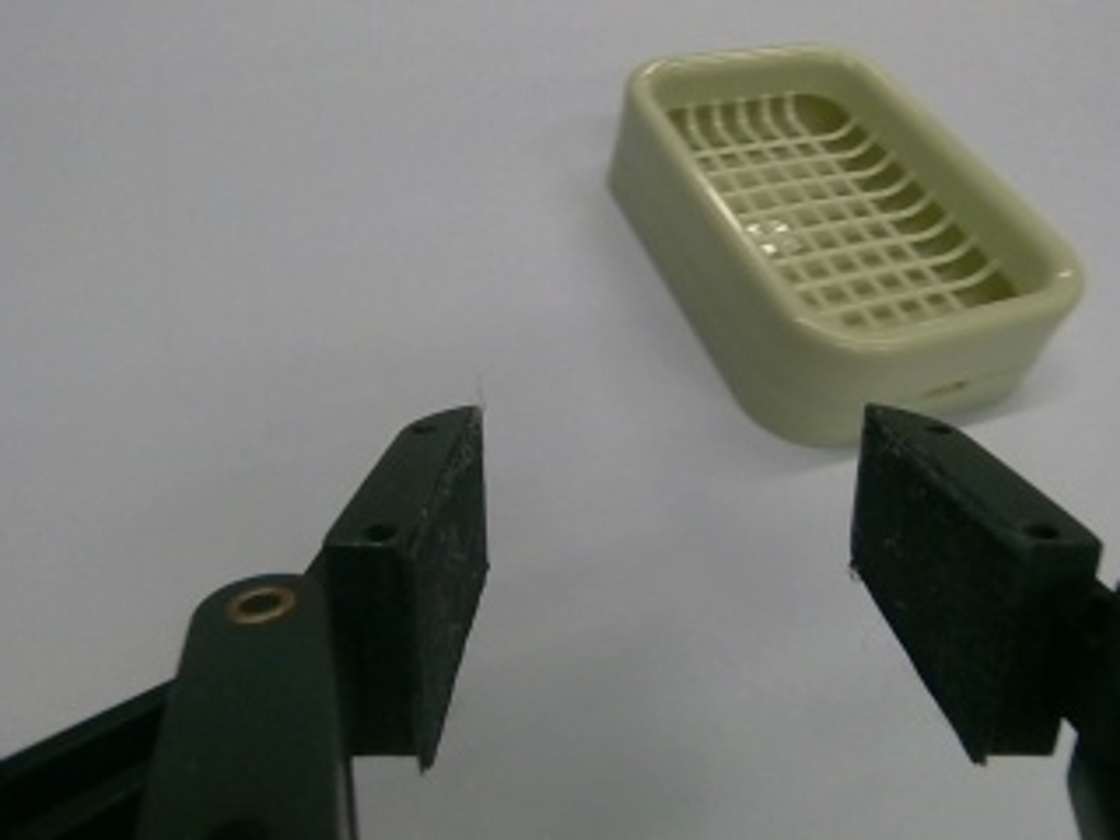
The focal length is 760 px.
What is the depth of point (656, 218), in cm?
20.7
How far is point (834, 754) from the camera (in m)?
0.140
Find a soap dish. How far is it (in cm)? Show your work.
Position in the image: (841, 239)
Opposite edges: (644, 67), (986, 408)
Span in pixels = sqrt((986 - 644)^2 + (408 - 67)^2) = 483 px
Physical span: about 13.2 cm
Depth = focal length * physical span / span in pixels = 760 * 13.2 / 483 = 20.8 cm
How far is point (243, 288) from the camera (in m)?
0.193
